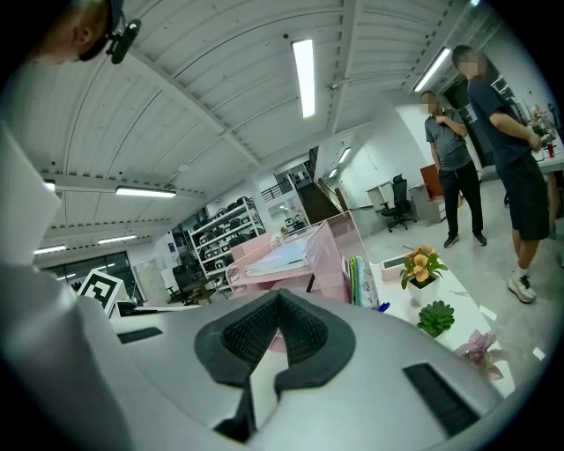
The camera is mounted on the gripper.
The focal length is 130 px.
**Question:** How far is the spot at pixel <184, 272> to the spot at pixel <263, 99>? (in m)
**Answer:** 4.409 m.

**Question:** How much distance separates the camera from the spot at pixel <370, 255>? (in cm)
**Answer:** 211.2 cm.

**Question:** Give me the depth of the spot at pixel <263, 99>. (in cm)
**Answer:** 156.6 cm.

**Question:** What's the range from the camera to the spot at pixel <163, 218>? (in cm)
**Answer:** 365.0 cm.

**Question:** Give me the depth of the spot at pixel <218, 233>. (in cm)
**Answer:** 342.1 cm.

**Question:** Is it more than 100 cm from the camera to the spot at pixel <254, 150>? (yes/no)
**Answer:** Yes.

